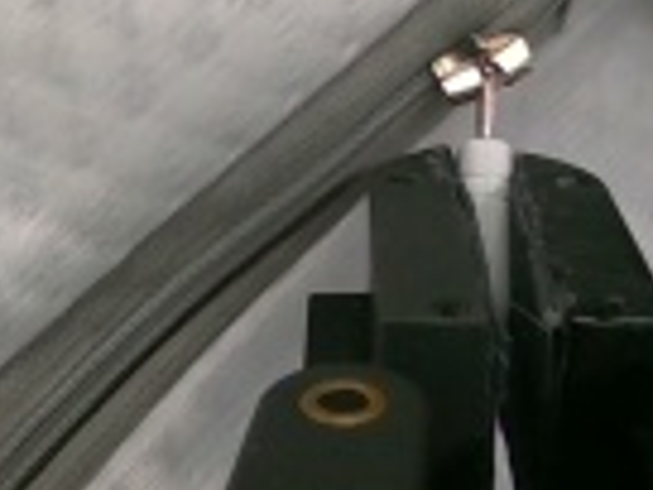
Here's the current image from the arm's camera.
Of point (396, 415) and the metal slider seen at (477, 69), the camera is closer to point (396, 415).
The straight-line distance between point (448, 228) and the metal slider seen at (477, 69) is 4.2 centimetres.
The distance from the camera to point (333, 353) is 9.0 centimetres.
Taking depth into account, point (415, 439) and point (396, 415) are 0.3 centimetres apart.
